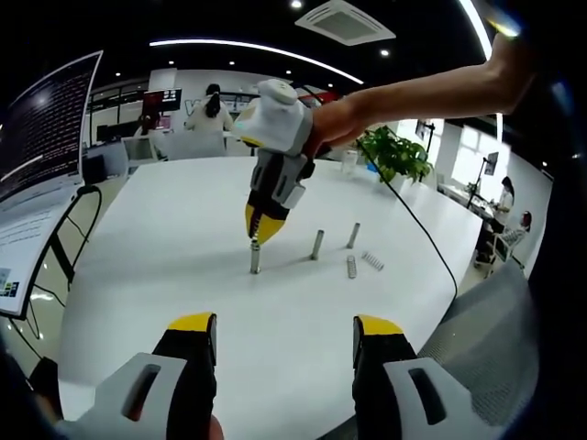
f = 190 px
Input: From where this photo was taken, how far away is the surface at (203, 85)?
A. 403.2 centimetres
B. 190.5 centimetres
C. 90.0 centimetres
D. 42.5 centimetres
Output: A. 403.2 centimetres
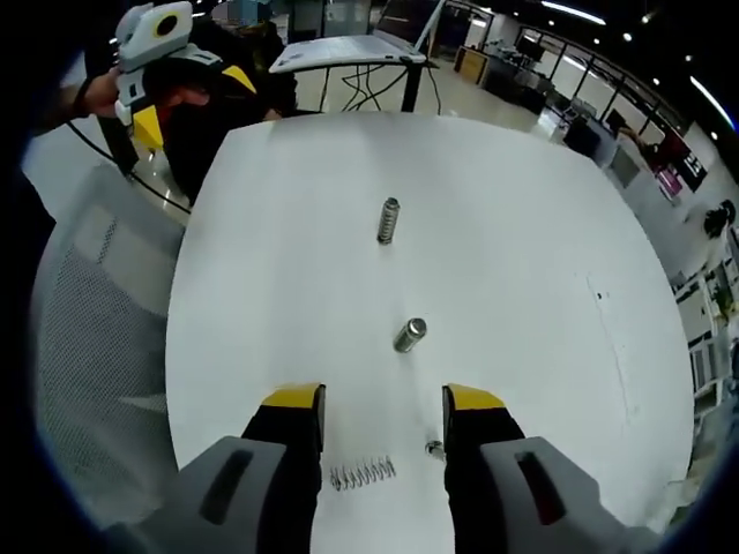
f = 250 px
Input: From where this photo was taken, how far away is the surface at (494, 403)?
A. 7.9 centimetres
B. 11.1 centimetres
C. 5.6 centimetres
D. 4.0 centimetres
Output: A. 7.9 centimetres
